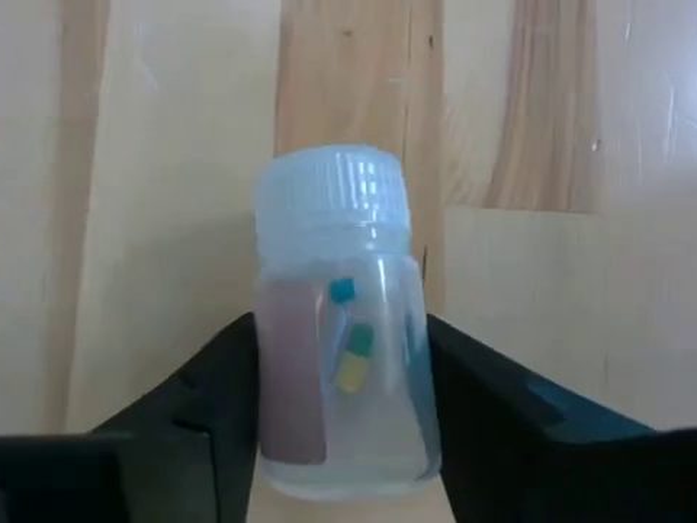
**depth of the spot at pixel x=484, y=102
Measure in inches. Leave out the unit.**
4.6

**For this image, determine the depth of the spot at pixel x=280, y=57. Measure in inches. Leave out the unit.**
4.3

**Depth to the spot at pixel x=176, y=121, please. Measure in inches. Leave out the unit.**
4.0

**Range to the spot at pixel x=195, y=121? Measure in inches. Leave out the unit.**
4.0

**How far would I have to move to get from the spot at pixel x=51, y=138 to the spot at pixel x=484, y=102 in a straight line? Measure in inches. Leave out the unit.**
3.9

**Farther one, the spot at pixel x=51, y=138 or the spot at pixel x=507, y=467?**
spot at pixel x=51, y=138

